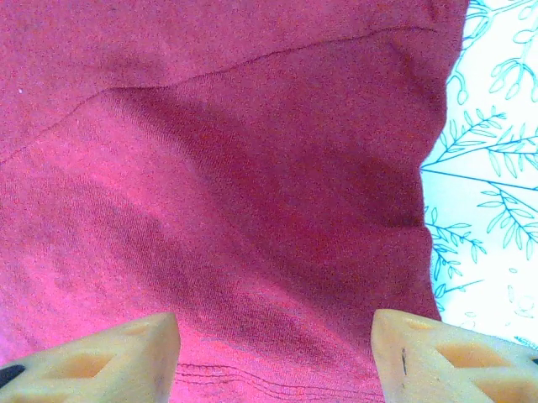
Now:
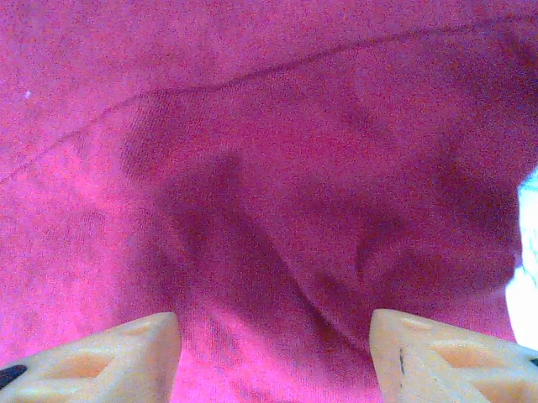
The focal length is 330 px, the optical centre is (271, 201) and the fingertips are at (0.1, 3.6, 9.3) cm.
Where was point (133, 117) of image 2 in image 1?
[101, 110]
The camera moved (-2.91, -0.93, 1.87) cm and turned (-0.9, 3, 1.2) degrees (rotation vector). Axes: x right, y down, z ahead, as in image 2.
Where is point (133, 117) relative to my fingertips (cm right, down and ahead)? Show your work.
In image 1: (101, 110)
Lens distortion: small
With the camera's turn undone = (101, 110) rotated by (0.9, -3, -1.2) degrees = (76, 106)
Shift in x = 76 − 133 = -57 px
Pixels from centre = 76 − 271 = -195 px
Depth = (focal length × move right − pixels from centre × move ahead) ÷ shift = (330 × (-2.91) − (-195) × 1.87) ÷ (-57) = (-960.3 − (-364.65)) ÷ (-57) = -595.65 ÷ (-57) = 10.4 cm
Right of the camera = (x − centre x) × depth ÷ focal length = (133 − 271) × 10.4 ÷ 330 = -4.3 cm
Down from the camera = (y − centre y) × depth ÷ focal length = (117 − 201) × 10.4 ÷ 330 = -2.6 cm
Offset = (right, down, depth) − fingertips = (-4.3, -2.6, 10.4) − (0.1, 3.6, 9.3) = (-4.4, -6.2, 1.1) cm
Would closing now pinch that exact spot? no
